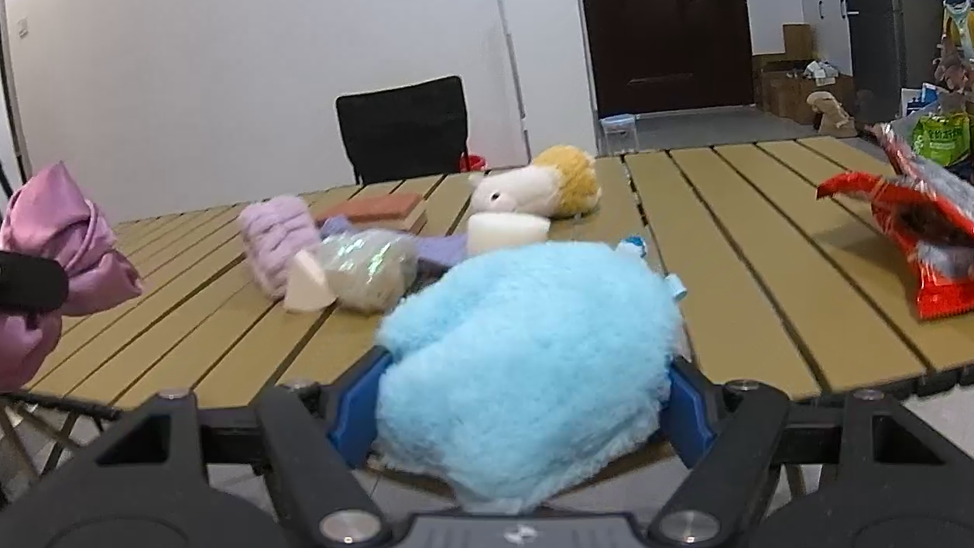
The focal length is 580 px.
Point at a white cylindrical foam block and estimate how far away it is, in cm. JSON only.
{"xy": [488, 230], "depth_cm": 41.4}
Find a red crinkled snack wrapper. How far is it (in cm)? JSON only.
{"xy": [970, 258], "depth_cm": 26.0}
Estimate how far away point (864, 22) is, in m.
2.402
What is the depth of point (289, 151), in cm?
205.1
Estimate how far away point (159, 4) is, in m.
1.922
